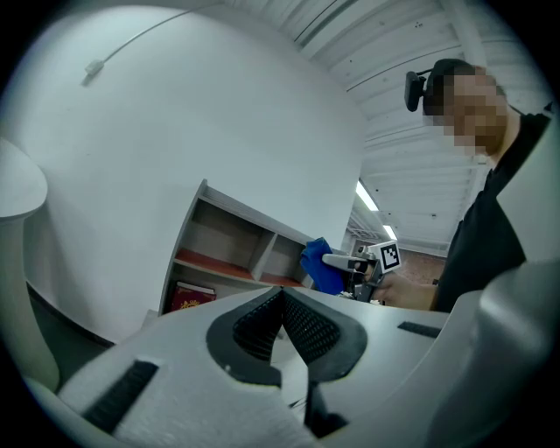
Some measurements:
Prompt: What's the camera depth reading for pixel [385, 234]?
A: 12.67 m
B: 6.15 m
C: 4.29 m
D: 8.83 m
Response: C

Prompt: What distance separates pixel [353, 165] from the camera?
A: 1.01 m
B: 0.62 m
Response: A

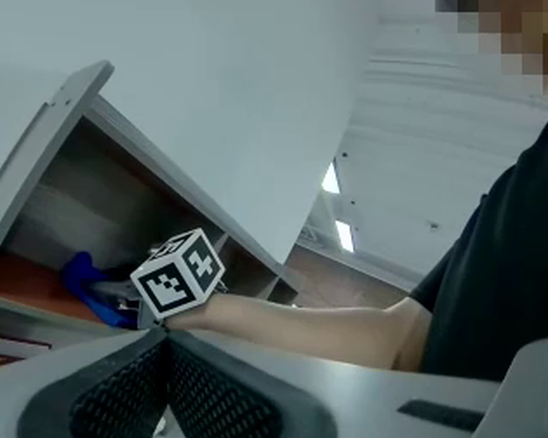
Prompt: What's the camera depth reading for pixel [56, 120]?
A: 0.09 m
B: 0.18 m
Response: B

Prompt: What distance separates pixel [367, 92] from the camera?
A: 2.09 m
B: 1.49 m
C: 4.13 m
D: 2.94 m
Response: A

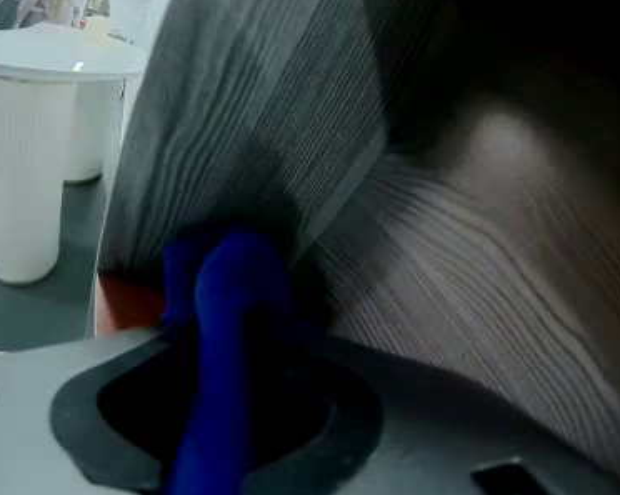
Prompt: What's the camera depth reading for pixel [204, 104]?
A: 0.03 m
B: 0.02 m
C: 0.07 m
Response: C

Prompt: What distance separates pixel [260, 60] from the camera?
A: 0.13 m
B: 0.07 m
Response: B

